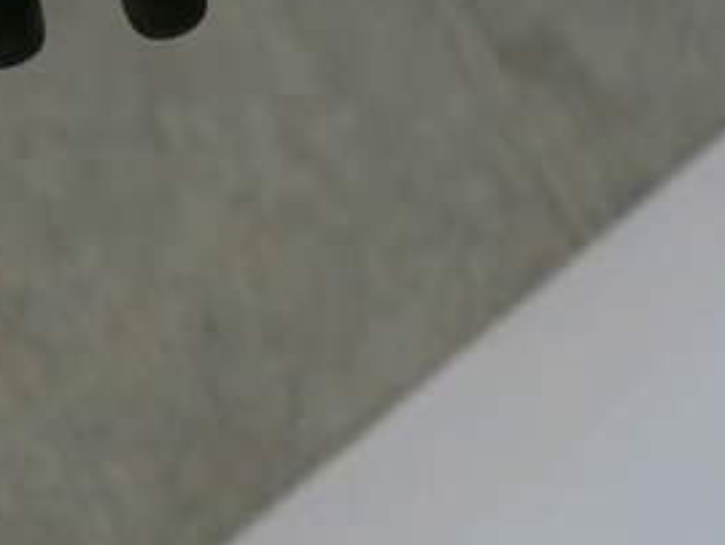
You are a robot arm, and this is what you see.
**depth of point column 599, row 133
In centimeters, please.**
62.6

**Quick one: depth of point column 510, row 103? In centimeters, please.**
60.8

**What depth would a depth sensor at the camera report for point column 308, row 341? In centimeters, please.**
57.5

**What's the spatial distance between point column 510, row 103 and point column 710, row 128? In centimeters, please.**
13.1

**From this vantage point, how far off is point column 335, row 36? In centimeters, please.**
57.5

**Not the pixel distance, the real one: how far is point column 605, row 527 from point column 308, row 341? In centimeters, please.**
25.3

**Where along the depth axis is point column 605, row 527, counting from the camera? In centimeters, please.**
35.3

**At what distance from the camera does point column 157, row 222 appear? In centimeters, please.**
54.8

